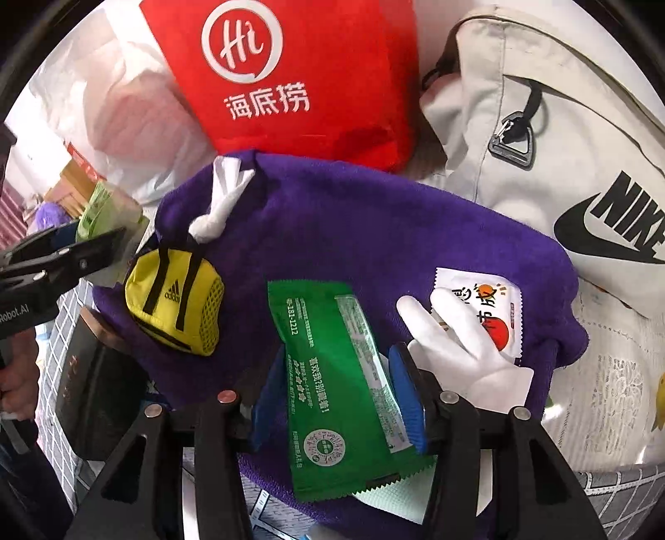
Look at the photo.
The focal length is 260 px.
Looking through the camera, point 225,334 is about 17 cm away.
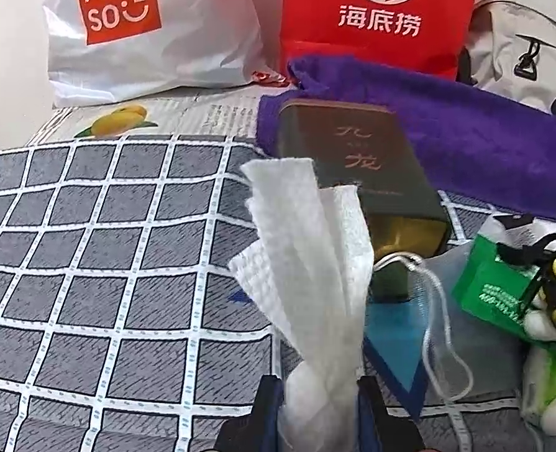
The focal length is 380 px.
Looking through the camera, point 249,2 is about 39 cm away.
